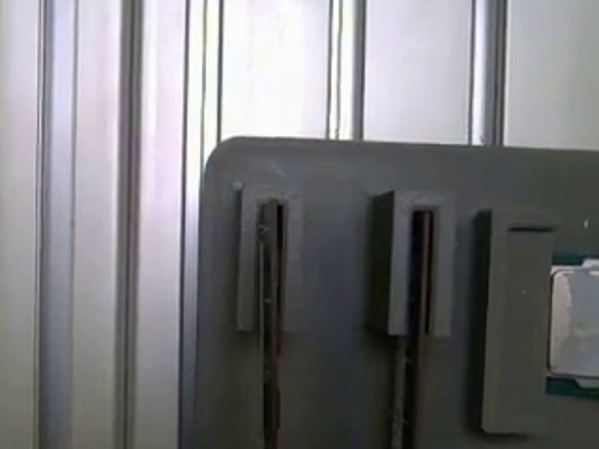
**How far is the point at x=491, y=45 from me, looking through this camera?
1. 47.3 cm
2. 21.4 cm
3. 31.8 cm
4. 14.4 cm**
2

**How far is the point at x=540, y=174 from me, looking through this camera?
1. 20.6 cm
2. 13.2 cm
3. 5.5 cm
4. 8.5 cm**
1

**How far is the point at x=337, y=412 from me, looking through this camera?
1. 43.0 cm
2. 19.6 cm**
2

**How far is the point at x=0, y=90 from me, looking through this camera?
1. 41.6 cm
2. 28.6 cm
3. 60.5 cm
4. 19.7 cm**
4

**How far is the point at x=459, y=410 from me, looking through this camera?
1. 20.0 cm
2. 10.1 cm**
1

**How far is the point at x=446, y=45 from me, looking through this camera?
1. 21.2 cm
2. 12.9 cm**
1

